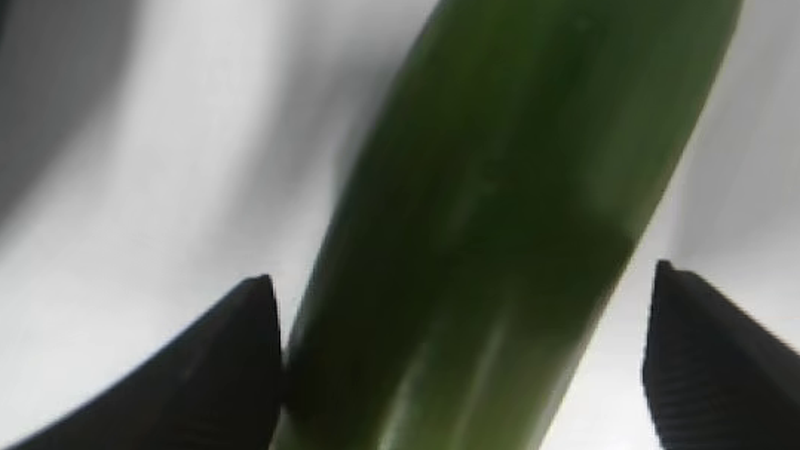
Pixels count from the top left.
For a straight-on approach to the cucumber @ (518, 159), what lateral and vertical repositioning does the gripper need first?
right by 8 mm, up by 32 mm
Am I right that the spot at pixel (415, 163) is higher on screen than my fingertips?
yes
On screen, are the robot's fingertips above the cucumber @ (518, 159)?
no
